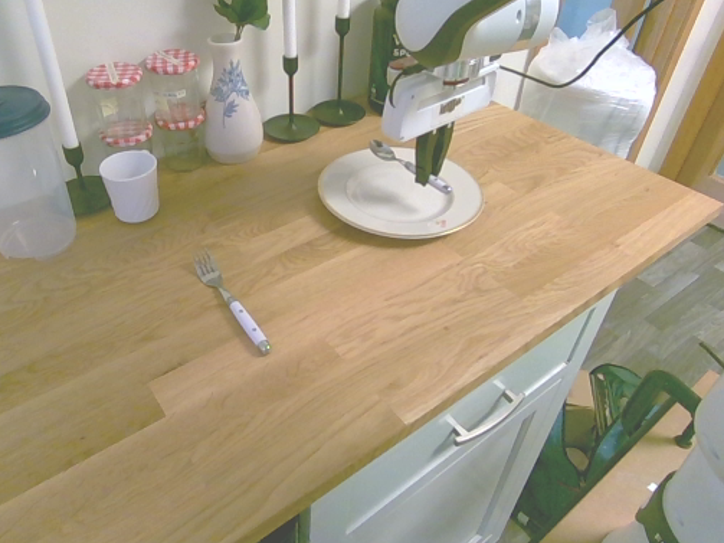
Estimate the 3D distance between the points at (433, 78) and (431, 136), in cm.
9.1
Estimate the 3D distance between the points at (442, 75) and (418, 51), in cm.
13.8
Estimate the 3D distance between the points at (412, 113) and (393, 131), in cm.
3.3
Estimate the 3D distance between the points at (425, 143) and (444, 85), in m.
0.093
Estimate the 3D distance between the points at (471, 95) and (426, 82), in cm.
10.7
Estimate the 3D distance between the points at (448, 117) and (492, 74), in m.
0.091
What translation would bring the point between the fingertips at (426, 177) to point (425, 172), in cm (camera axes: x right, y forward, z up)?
-0.7, -2.0, 0.7
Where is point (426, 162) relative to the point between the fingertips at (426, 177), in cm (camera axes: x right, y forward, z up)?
-0.9, -3.5, 2.0
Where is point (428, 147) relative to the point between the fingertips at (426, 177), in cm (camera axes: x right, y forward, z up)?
-1.2, -5.3, 3.9
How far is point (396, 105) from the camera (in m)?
0.719
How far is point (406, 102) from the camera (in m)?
0.711
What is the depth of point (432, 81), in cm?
72.4
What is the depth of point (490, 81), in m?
0.799
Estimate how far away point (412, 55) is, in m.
0.609
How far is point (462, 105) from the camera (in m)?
0.788
